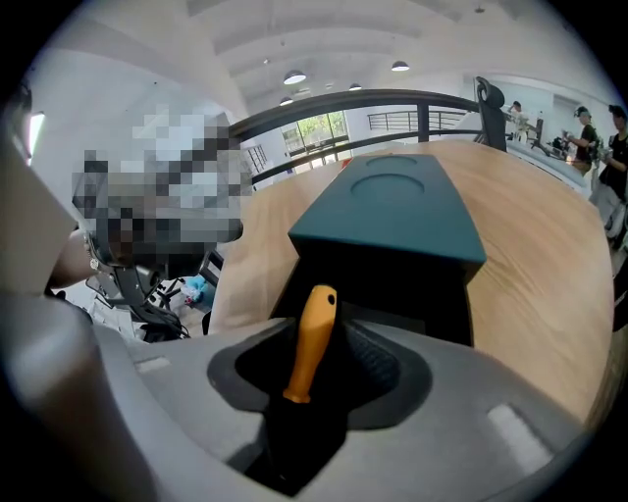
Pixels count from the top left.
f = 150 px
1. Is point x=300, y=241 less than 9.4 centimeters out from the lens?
no
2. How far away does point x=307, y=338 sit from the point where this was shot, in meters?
0.092 meters
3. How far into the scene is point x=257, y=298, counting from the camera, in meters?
0.172 meters
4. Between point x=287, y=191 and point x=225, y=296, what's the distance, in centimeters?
32.3 centimeters
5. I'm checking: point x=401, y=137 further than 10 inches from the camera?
yes
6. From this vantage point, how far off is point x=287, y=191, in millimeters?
407 millimeters
